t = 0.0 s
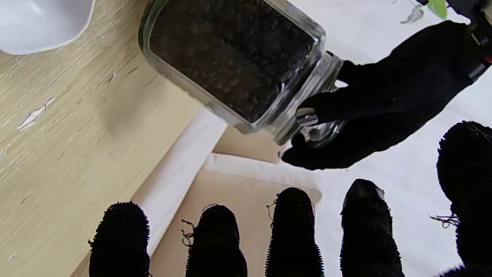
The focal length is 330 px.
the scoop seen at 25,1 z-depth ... 146 mm
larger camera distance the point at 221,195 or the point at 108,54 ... The point at 221,195
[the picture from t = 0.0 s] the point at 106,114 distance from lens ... 312 mm
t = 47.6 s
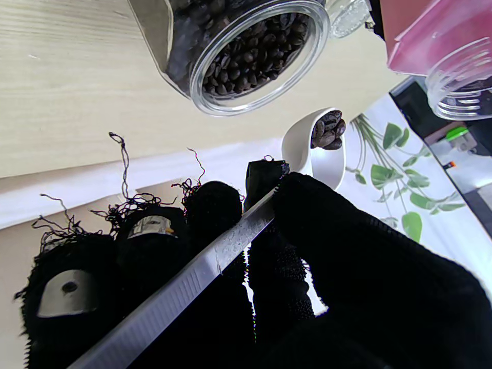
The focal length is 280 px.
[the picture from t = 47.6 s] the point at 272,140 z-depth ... 727 mm
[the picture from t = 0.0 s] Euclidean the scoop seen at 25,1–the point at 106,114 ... 172 mm
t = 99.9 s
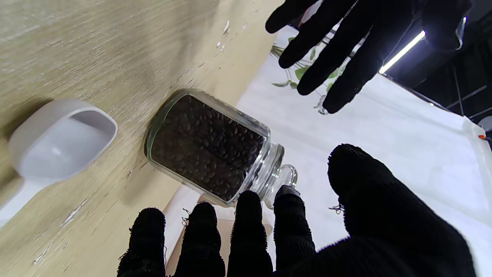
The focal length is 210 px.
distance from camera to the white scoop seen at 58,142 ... 113 mm
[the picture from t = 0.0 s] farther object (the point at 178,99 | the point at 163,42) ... The point at 178,99
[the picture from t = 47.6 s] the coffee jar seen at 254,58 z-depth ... 202 mm
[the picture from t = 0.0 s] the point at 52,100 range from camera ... 230 mm
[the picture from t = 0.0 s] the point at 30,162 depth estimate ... 253 mm
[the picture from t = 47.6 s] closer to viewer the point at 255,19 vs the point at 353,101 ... The point at 255,19
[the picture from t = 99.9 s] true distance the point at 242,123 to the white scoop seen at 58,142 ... 164 mm
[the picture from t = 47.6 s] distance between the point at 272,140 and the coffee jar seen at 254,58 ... 530 mm
